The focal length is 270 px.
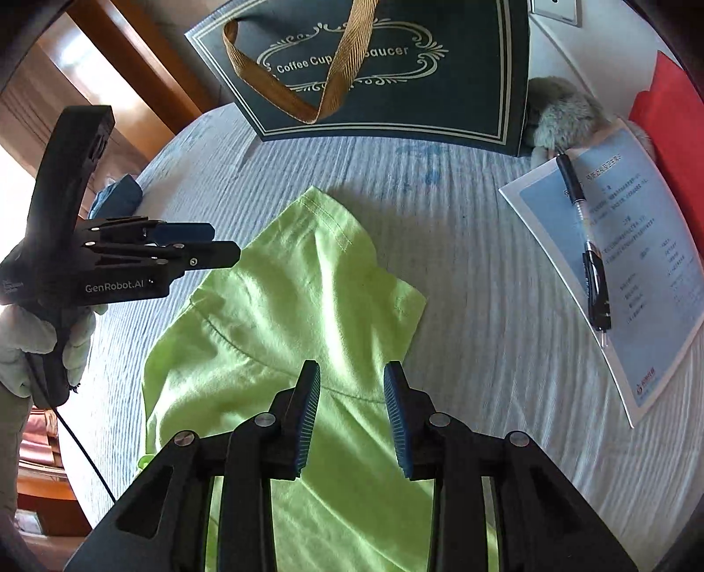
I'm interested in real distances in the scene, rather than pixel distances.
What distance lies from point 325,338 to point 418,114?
0.189 meters

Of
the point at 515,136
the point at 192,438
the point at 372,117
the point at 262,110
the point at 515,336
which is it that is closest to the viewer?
the point at 192,438

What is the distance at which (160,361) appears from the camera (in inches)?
7.41

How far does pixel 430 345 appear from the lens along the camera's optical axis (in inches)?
5.82

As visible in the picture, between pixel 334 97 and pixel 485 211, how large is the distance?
140 mm

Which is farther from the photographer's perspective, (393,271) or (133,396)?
(133,396)

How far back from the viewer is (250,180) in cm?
25.7

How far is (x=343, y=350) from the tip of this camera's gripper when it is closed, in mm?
21

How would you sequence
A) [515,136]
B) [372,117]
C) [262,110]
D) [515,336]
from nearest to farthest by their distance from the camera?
[515,336], [515,136], [372,117], [262,110]

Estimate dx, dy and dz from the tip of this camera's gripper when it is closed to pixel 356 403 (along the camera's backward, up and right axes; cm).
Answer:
(-1.3, -2.1, 0.2)

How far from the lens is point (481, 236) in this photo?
0.161m

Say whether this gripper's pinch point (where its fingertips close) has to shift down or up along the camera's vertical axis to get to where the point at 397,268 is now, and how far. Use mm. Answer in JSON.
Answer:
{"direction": "up", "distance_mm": 56}

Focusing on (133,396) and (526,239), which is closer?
(526,239)

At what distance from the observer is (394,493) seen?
118mm

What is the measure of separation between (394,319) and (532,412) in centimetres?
9.8

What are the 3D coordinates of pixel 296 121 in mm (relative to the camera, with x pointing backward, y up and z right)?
(-234, 184, -56)

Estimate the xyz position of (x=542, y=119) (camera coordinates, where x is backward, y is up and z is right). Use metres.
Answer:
(-0.131, 0.135, 0.144)

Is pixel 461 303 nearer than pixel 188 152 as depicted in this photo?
Yes

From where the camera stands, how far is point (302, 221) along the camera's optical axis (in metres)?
0.205

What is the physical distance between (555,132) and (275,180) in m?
0.253

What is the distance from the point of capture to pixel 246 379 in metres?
0.165

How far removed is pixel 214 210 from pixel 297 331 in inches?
7.27

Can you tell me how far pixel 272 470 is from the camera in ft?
0.202

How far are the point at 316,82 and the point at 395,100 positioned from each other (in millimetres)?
71

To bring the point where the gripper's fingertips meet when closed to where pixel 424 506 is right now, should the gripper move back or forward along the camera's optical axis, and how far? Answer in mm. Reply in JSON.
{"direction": "back", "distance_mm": 18}

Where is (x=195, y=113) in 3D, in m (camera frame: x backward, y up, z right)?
(-0.534, 0.518, -0.433)

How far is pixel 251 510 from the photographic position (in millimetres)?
42
